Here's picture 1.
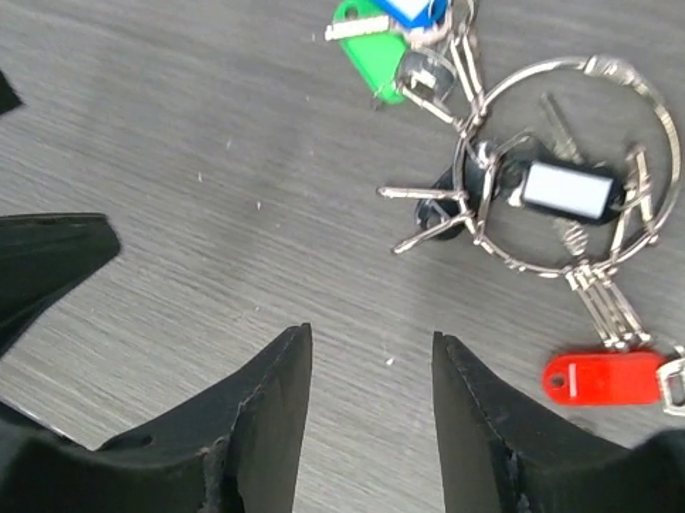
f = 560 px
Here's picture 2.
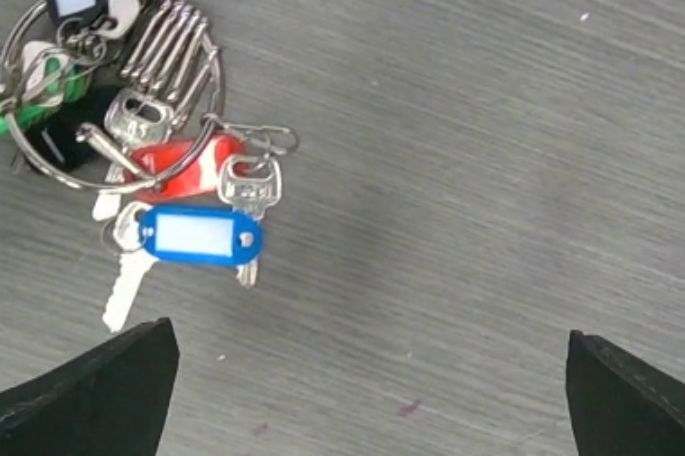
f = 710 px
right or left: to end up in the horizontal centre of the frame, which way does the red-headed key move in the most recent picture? right
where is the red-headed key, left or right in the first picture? right
